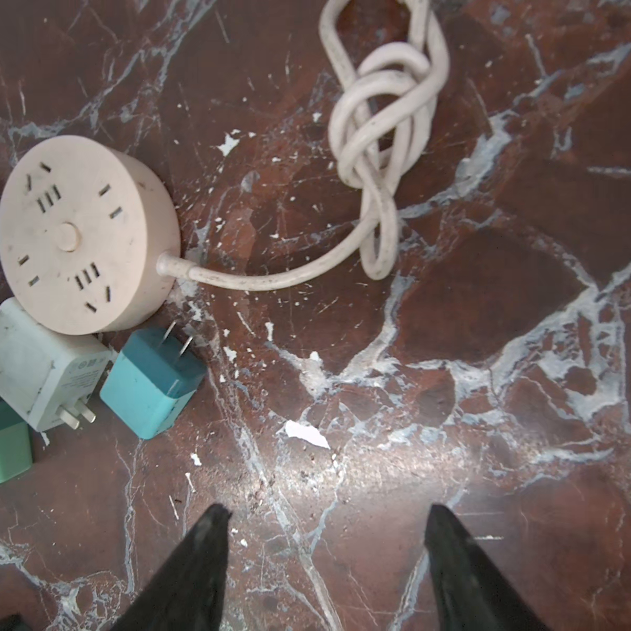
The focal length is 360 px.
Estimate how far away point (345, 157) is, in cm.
14.9
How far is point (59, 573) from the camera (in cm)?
25.5
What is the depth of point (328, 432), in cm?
19.9
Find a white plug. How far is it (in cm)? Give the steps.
Pixel: (43, 369)
Edge pixels: (21, 416), (61, 334)
Size in pixels = sqrt((61 - 21)^2 + (416 - 334)^2) = 91 px
Actual size ≈ 5.2 cm
Depth = focal length * actual size / size in pixels = 360 * 5.2 / 91 = 20.6 cm
